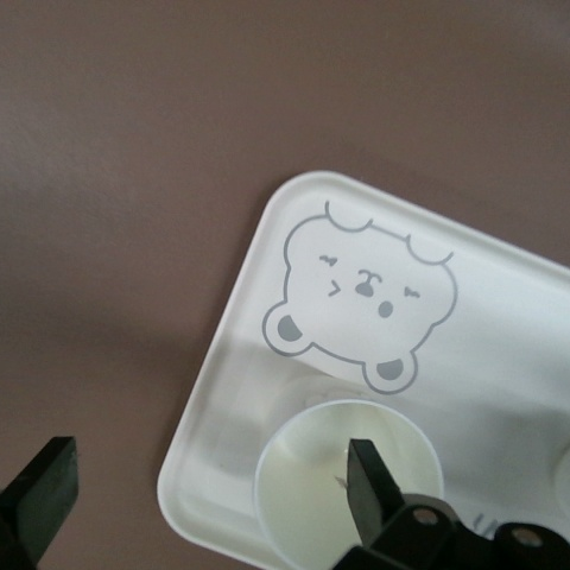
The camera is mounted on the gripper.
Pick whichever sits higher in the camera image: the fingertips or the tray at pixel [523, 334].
In the camera image, the tray at pixel [523, 334] appears higher than the fingertips.
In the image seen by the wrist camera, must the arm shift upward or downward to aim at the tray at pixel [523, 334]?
I'd say up.
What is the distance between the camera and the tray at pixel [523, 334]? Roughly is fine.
It's roughly 26 cm from the lens.
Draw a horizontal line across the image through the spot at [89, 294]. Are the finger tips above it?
No.
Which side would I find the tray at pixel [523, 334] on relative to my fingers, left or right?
Should be right.
